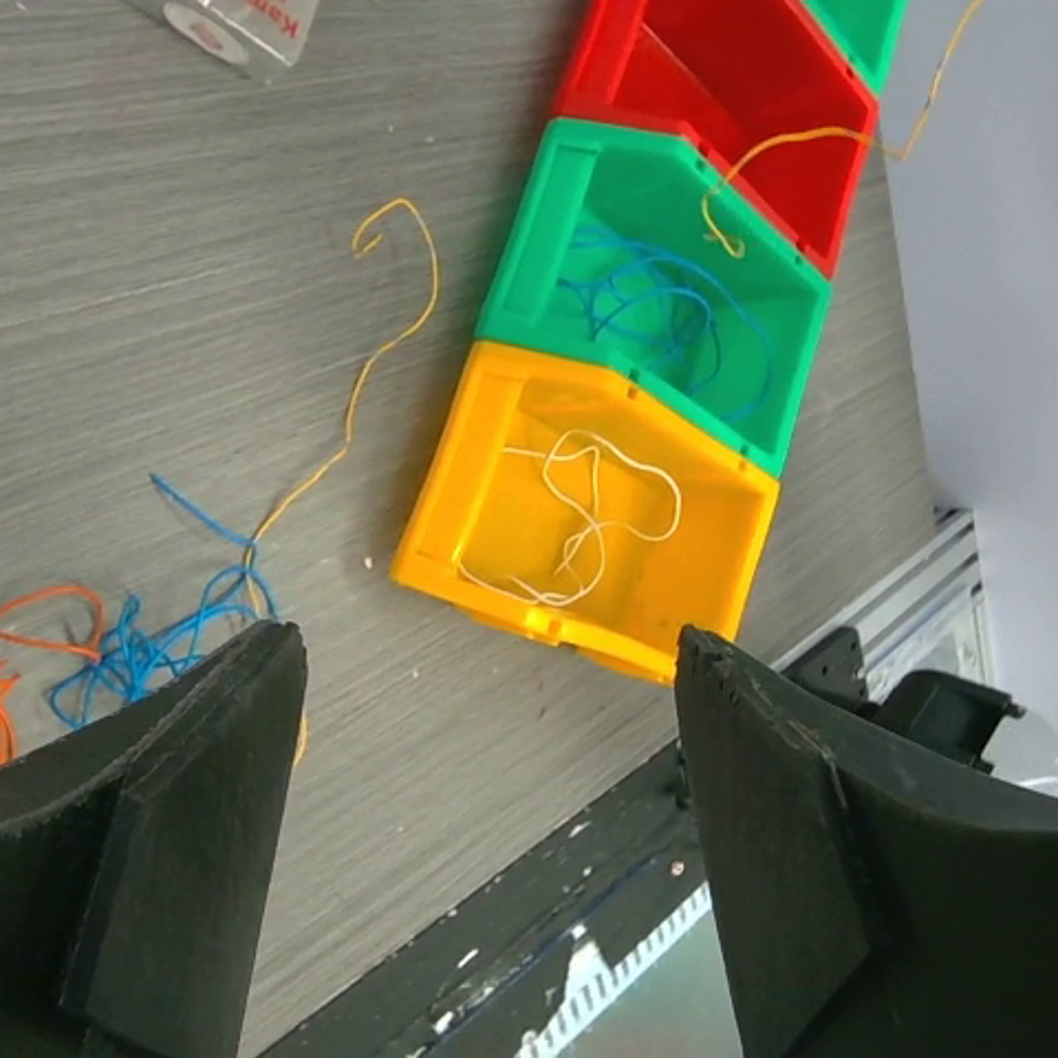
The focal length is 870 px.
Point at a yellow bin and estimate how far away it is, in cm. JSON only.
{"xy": [580, 519], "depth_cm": 48.3}
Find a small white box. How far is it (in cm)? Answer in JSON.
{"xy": [252, 34], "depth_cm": 33.6}
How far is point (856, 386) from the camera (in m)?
0.653
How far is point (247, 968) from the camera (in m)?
0.116
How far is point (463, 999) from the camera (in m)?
0.460
